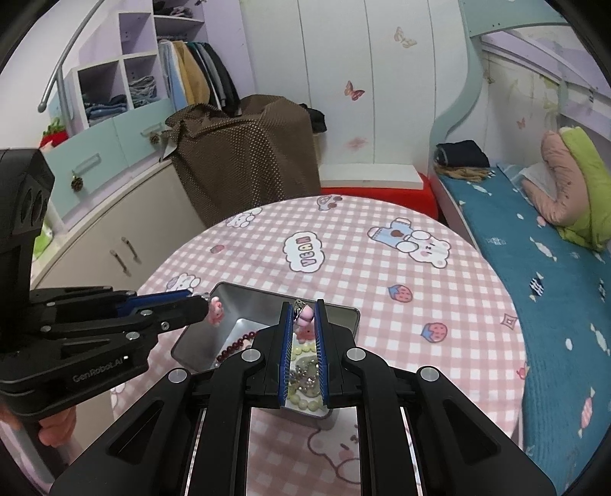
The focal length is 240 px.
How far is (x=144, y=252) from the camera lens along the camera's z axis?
2.579 feet

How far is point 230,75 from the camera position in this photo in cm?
115.5

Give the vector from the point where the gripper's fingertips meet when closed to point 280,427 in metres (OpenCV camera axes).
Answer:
(-0.021, 0.123, 0.044)

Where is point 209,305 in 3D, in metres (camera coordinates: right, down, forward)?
(-0.065, 0.037, 0.157)

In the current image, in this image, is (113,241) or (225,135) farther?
(225,135)

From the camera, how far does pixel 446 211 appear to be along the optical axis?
3.564 feet

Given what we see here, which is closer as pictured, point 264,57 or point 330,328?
point 330,328

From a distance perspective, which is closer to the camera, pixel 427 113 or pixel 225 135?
pixel 225 135

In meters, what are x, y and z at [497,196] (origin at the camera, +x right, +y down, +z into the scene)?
(1.056, -0.308, 0.921)

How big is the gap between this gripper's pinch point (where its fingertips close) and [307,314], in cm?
0.4

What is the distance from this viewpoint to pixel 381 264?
0.317 m

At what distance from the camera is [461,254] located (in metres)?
0.301

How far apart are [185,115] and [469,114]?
1.659 m

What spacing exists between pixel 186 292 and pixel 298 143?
99.6 cm

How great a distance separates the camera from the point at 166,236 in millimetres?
907

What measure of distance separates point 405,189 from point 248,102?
3.513ft

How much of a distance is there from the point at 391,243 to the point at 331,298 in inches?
5.41

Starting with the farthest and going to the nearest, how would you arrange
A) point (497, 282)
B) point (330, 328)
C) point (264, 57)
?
1. point (264, 57)
2. point (497, 282)
3. point (330, 328)

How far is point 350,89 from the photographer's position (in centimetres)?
118.4

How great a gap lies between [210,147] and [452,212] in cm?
116.0

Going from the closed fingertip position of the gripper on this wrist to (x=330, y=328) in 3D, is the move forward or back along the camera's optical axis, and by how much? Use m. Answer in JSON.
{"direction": "back", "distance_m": 0.033}

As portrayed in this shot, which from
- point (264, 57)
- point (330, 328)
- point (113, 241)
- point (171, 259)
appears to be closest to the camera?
point (330, 328)

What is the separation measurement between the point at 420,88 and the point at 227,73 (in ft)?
3.917

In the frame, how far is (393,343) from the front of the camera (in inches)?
8.83

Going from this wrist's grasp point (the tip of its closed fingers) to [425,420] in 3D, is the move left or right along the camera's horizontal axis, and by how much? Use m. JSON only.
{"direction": "right", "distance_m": 0.035}

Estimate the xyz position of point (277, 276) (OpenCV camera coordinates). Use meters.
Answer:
(-0.034, 0.031, 0.329)

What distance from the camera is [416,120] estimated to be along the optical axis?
1.206 metres
